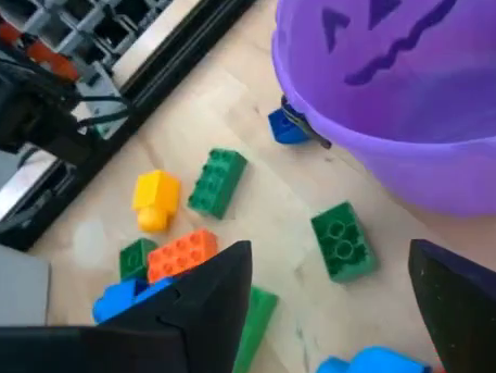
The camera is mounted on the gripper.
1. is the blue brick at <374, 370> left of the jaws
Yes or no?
no
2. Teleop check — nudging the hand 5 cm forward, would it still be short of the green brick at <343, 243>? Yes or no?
yes
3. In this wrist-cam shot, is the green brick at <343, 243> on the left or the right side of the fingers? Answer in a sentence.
It's right for the green brick at <343, 243>.
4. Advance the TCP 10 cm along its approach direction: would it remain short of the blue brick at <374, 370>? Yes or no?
no
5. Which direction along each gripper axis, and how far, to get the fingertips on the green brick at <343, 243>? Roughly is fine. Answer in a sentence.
It's 2 cm right, 6 cm down and 12 cm forward in the gripper's frame.
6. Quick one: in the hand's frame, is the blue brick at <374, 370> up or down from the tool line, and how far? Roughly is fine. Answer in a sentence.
Nudge it 10 cm down.
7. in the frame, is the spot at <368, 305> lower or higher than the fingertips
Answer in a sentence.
In the frame, the spot at <368, 305> appears lower than the fingertips.
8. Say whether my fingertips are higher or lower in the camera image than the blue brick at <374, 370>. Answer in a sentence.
In the camera image, the fingertips appear higher than the blue brick at <374, 370>.
